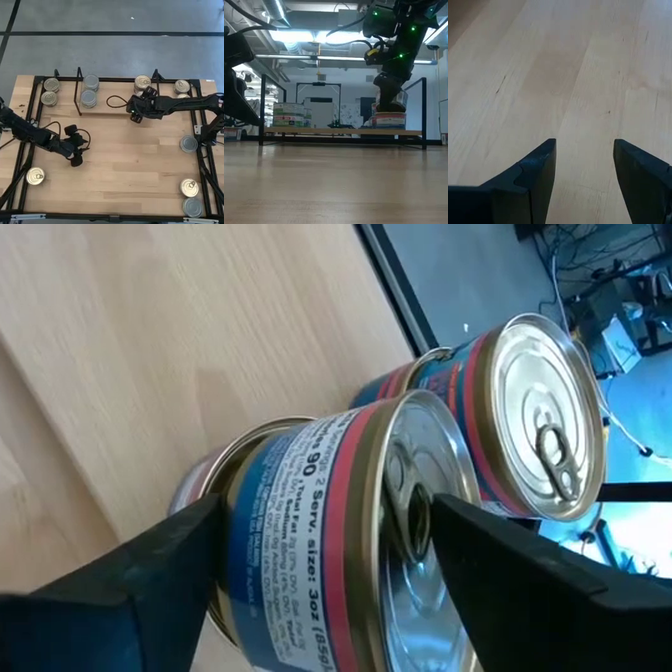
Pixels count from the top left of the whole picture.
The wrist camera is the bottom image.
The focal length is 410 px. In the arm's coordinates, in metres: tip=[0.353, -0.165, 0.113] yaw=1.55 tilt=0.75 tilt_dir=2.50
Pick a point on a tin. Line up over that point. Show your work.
Tin: at (352, 535)
Spot straight below the gripper: (329, 515)
Error right in the image ≈ -0.014 m (measured in the arm's xy plane; from this camera angle, the point appears right of the landing spot)
Error up in the image ≈ -0.005 m
Image right, in the arm's axes = (cos(yaw), sin(yaw)) = (cos(1.55), sin(1.55)) = (0.021, 1.000)
Image up, in the arm's axes = (-sin(yaw), cos(yaw)) = (-1.000, 0.021)
Move = error right × image right + error up × image up = -0.014 × (0.021, 1.000) + (-0.005) × (-1.000, 0.021) = (0.005, -0.014) m
Target = tip + move = (0.353, -0.165) + (0.005, -0.014) = (0.358, -0.179) m
Length of the move = √(0.005² + (-0.014)²) = 0.015 m
Already lined up (within 0.02 m)? 0.015 < 0.02, so yes
